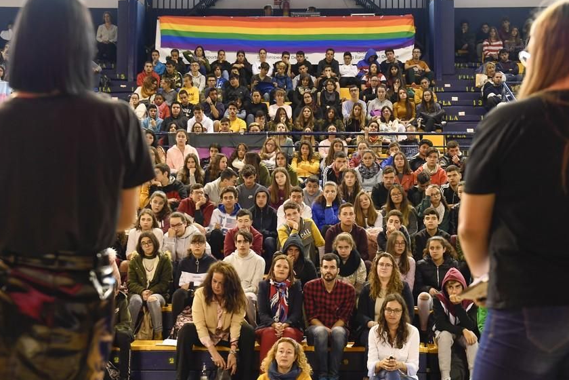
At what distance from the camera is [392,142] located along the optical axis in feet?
37.6

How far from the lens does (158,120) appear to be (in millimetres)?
13045

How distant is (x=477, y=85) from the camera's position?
52.5 feet

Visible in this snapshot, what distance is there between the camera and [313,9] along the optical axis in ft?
60.5

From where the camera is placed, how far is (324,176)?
10.2m

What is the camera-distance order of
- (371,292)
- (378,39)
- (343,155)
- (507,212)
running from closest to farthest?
(507,212) → (371,292) → (343,155) → (378,39)

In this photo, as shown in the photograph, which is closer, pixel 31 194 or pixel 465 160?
pixel 31 194

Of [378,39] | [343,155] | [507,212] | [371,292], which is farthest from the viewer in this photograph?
[378,39]

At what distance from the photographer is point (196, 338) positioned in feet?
22.5

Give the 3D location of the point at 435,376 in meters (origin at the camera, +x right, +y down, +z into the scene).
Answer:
(1.35, 1.68, 6.98)

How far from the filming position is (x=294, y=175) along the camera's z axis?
10.1 metres

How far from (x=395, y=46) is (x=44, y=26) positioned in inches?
623

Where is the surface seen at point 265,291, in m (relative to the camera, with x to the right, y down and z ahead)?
(-0.17, 0.92, 7.02)

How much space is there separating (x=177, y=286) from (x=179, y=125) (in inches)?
215

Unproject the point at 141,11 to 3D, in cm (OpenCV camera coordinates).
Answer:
(-339, -422, 1831)

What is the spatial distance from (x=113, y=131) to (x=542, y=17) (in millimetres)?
1110

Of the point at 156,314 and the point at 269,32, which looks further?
the point at 269,32

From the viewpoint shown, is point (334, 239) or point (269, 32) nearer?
point (334, 239)

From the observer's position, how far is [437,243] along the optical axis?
7548 millimetres

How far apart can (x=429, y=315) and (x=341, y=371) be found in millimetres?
1004

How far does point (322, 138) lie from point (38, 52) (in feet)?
35.8

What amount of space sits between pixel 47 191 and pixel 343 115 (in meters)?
12.1

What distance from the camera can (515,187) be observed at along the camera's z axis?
1799mm
